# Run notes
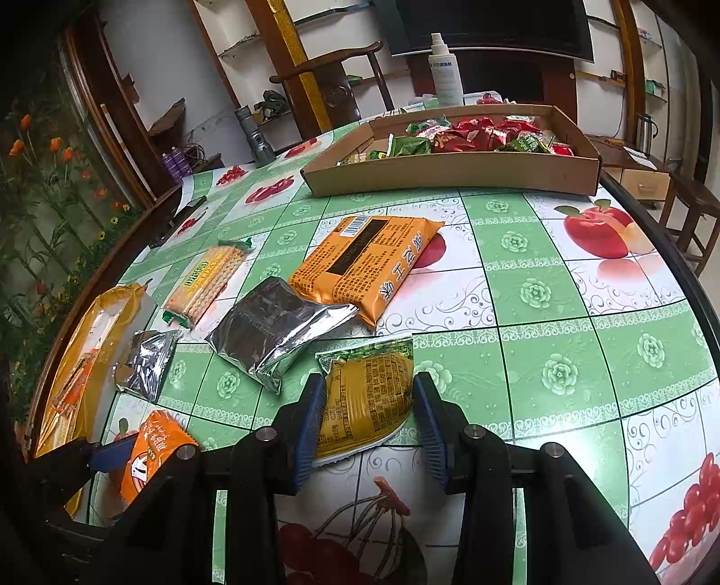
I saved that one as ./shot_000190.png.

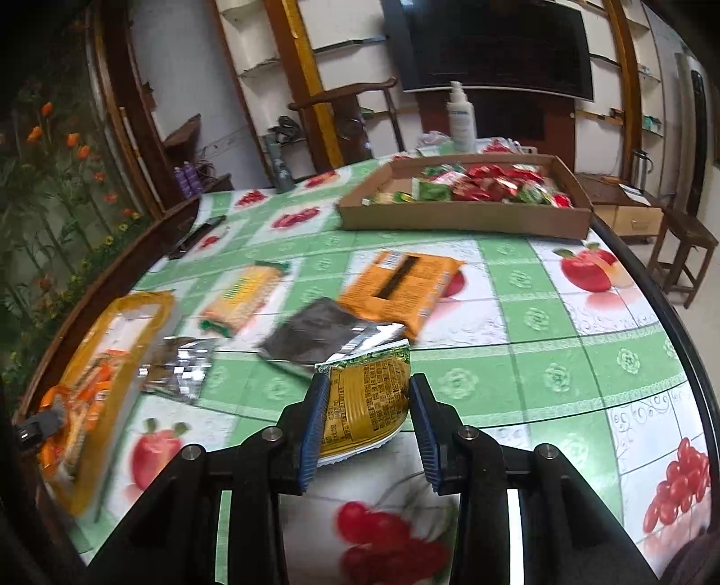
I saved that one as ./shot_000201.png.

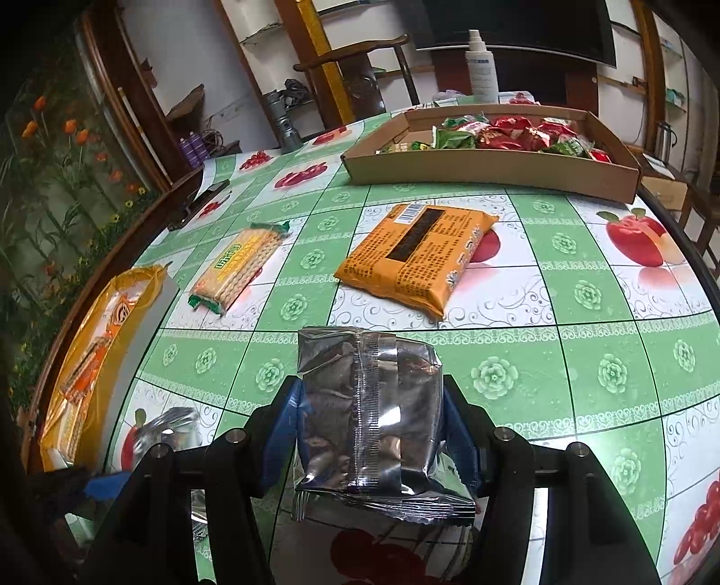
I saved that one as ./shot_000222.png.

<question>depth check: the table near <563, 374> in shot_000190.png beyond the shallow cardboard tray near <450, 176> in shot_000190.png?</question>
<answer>No.</answer>
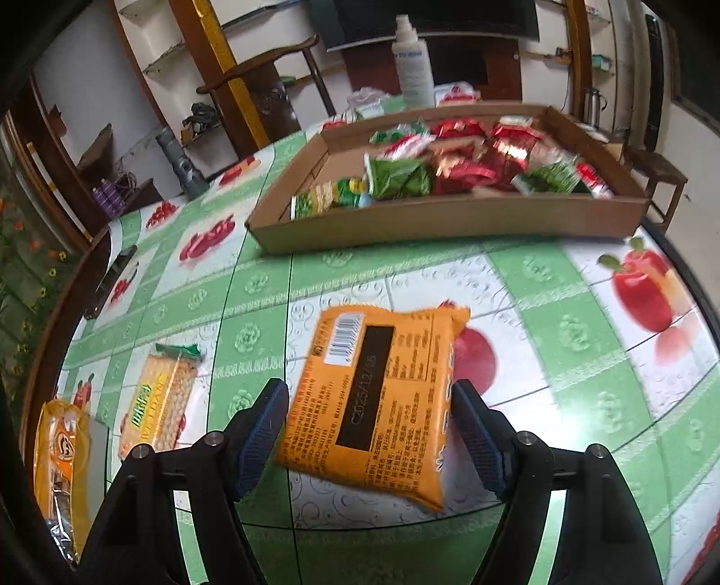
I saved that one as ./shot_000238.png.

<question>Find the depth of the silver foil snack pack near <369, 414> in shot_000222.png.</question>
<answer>9.4 cm.</answer>
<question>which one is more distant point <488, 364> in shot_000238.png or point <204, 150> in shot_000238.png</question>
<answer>Point <204, 150> in shot_000238.png.</answer>
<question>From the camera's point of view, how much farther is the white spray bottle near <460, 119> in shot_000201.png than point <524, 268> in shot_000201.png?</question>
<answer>16.4 cm.</answer>
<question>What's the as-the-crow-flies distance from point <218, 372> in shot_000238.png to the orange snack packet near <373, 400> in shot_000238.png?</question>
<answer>11.4 cm.</answer>
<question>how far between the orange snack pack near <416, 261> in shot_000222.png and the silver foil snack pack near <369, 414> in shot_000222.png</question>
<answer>9.5 cm.</answer>
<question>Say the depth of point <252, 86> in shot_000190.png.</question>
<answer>108.5 cm.</answer>
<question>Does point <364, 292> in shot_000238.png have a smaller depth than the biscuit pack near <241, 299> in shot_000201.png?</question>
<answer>Yes.</answer>
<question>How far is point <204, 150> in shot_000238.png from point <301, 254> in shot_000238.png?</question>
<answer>142.0 cm.</answer>
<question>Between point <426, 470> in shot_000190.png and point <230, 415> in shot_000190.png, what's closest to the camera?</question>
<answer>Point <426, 470> in shot_000190.png.</answer>
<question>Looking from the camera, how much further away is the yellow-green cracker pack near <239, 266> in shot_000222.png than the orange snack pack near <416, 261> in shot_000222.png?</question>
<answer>5.7 cm.</answer>
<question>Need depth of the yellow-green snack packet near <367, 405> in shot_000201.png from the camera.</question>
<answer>10.6 cm.</answer>
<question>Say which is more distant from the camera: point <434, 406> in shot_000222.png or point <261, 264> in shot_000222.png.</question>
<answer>Point <261, 264> in shot_000222.png.</answer>
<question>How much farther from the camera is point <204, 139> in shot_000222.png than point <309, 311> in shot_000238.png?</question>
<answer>104.2 cm.</answer>
